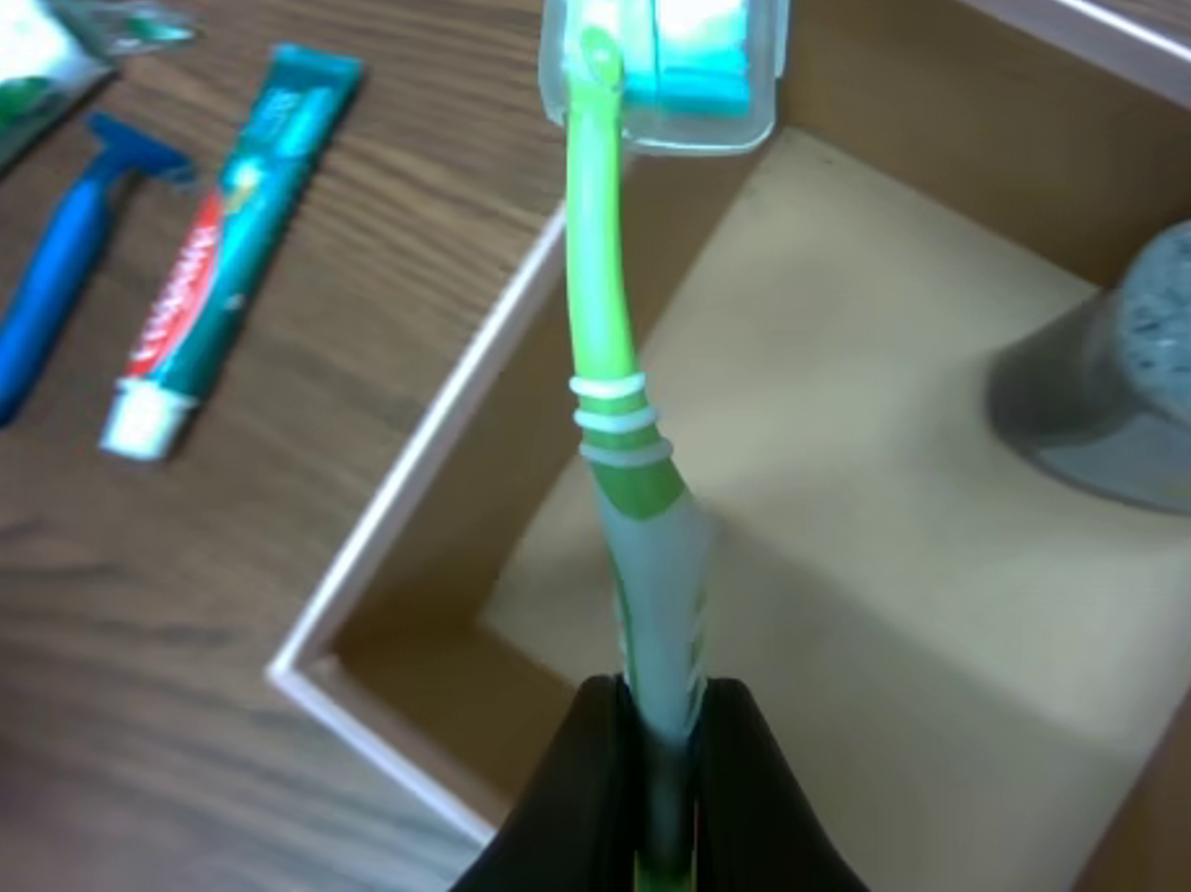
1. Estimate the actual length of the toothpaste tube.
Around 14.6 cm.
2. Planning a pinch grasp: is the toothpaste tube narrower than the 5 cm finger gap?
Yes.
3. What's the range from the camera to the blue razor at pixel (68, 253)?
Around 27.7 cm.
